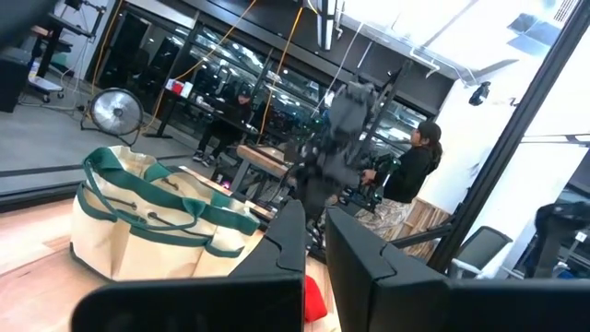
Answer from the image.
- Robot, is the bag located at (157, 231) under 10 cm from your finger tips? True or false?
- False
